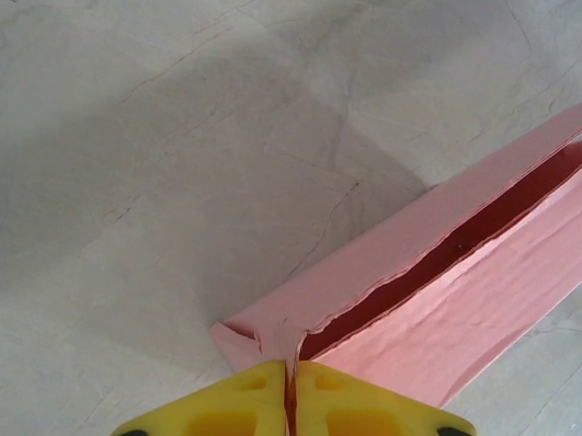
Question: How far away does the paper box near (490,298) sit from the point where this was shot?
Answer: approx. 5.3 inches

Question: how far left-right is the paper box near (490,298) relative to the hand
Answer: right: 2.5 inches

